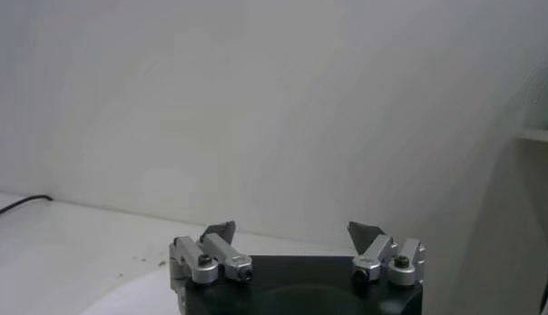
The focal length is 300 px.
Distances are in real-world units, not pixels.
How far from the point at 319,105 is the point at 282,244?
0.890 feet

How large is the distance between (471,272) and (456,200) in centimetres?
16.2

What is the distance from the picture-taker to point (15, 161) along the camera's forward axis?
2.020ft

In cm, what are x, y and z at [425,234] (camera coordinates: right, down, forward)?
(30.0, 15.3, 58.1)

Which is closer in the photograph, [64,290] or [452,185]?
[64,290]

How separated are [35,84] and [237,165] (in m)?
0.423

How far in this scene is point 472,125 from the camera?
0.531 metres

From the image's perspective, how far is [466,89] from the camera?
52.0 cm

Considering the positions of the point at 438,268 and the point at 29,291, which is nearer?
the point at 29,291

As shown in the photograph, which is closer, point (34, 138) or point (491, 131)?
point (491, 131)

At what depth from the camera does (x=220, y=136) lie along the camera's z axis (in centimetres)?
57.2

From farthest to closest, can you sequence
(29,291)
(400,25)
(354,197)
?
(354,197)
(400,25)
(29,291)

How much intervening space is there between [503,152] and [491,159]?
0.024 metres

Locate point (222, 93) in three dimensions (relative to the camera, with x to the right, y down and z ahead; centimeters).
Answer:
(-9.5, -12.0, 55.6)

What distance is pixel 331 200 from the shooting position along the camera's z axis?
580mm

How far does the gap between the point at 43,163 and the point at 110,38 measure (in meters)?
0.294

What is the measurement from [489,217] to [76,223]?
77.5 centimetres

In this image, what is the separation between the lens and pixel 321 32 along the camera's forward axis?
0.522m

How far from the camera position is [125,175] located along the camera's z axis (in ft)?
1.979

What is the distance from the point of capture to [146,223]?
0.575 meters

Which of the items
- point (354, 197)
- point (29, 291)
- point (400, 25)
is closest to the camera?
point (29, 291)

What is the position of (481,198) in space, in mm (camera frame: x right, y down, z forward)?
(397, 78, 557)

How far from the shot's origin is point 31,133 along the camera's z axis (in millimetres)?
601
